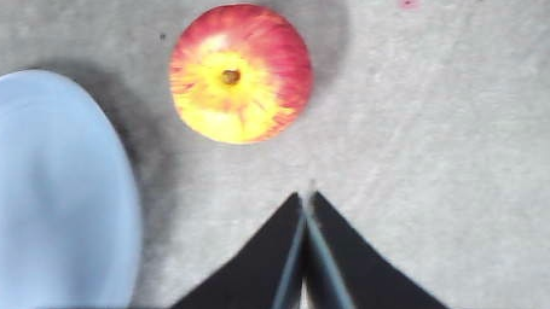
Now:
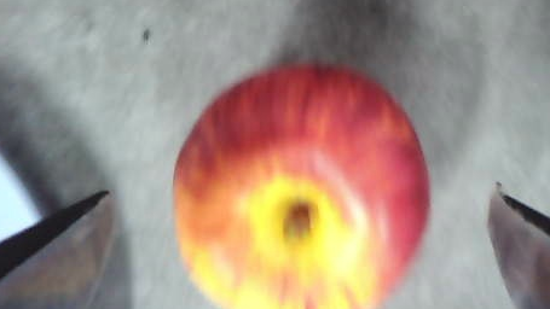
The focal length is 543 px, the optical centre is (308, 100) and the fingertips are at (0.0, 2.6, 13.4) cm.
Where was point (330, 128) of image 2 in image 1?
[234, 21]
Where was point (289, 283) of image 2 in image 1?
[228, 105]
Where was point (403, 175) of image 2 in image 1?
[277, 38]
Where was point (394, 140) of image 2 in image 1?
[270, 22]
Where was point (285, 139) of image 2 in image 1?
[214, 32]
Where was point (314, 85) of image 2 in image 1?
[227, 6]
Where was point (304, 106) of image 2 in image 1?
[220, 14]
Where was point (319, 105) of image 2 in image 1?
[228, 12]
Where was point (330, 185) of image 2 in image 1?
[241, 51]
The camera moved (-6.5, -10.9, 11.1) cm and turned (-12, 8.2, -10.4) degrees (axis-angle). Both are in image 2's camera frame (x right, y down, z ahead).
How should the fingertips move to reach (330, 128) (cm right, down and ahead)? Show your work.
In image 1: (234, 21)
Lens distortion: small
Without the rotation = (234, 21) rotated by (12, -8.2, 10.4) degrees = (174, -125)
Disparity in y = -125 - 128 = -253 px
Pixels from centre = -125 - 100 = -225 px
Depth = (focal length * move down - pixels from centre * move ahead) / disparity = (543 * (-10.9) - (-225) * 11.1) / (-253) = (-5918.7 - (-2497.5)) / (-253) = -3421.2 / (-253) = 13.5 cm
Right of the camera = (x - centre x) * depth / focal length = (330 - 308) * 13.5 / 543 = 0.5 cm
Down from the camera = (y - centre y) * depth / focal length = (128 - 100) * 13.5 / 543 = 0.7 cm
Offset = (right, down, depth) - fingertips = (0.5, 0.7, 13.5) - (0.0, 2.6, 13.4) = (0.5, -1.9, 0.1) cm
Between the fingers? maybe
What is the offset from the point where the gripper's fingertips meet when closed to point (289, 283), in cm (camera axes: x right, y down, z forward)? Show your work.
In image 1: (228, 105)
Lens distortion: small
Without the rotation = (228, 105) rotated by (12, -8.2, 10.4) degrees = (155, -34)
Disparity in y = -34 - 283 = -317 px
Pixels from centre = -34 - 100 = -134 px
Depth = (focal length * move down - pixels from centre * move ahead) / disparity = (543 * (-10.9) - (-134) * 11.1) / (-317) = (-5918.7 - (-1487.4)) / (-317) = -4431.3 / (-317) = 14.0 cm
Right of the camera = (x - centre x) * depth / focal length = (289 - 308) * 14.0 / 543 = -0.5 cm
Down from the camera = (y - centre y) * depth / focal length = (283 - 100) * 14.0 / 543 = 4.7 cm
Offset = (right, down, depth) - fingertips = (-0.5, 4.7, 14.0) - (0.0, 2.6, 13.4) = (-0.5, 2.1, 0.6) cm
Between the fingers? no
